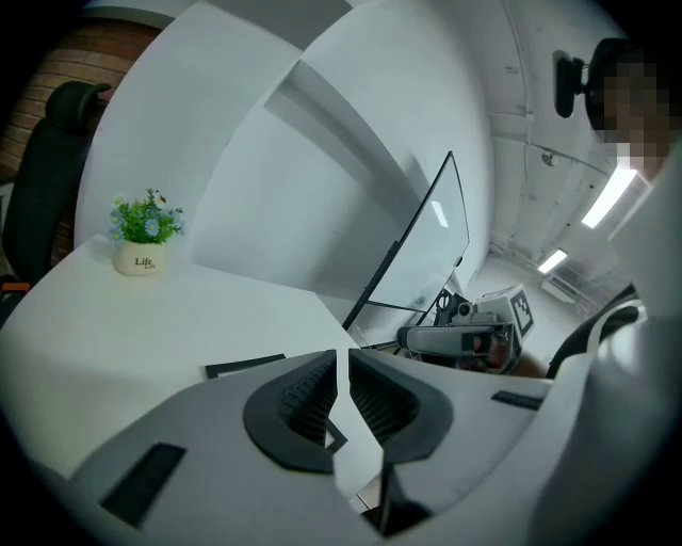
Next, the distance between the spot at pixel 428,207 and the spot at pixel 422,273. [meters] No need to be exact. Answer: Around 0.47 m.
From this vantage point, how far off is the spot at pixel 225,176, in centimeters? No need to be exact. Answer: Around 45 cm.
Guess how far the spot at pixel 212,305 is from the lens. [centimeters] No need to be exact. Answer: Around 31 cm.
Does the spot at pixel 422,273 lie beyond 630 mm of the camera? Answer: Yes.
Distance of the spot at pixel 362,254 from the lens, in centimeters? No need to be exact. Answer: Around 105 cm.
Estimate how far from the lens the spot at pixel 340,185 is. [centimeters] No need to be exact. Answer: Around 73 cm.
